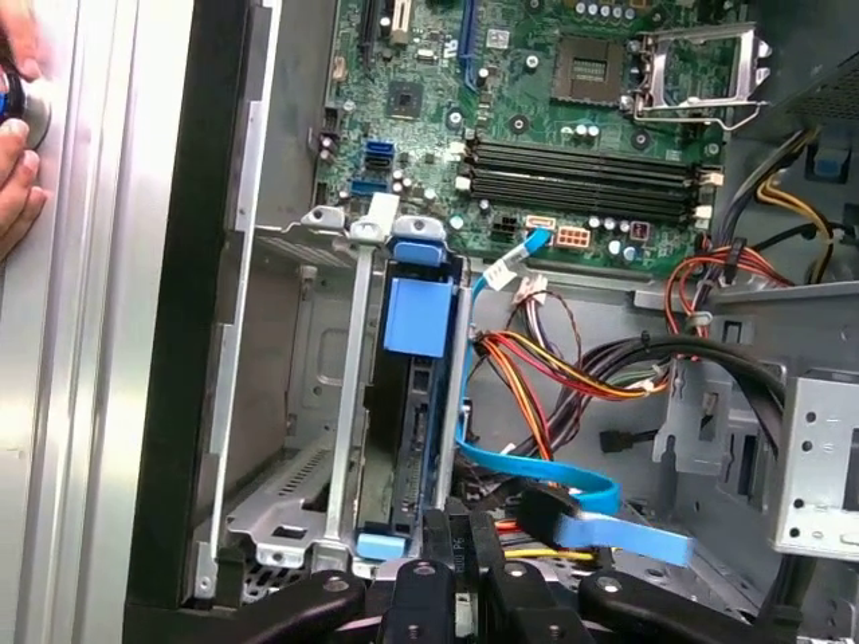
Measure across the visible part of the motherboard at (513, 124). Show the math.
True size: about 24.4 cm
Edges: (325, 110), (722, 141)
Size in the image = sqrt((722 - 325)^2 + (141 - 110)^2) = 398 px
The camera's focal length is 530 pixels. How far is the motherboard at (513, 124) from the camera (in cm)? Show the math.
Depth = focal length * true size / size in the image = 530 * 24.4 / 398 = 32.5 cm
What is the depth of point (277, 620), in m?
0.09
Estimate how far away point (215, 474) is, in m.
0.18
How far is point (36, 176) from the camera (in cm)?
34.7
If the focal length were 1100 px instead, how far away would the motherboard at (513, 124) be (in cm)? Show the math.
Depth = focal length * true size / size in the image = 1100 * 24.4 / 398 = 67.4 cm
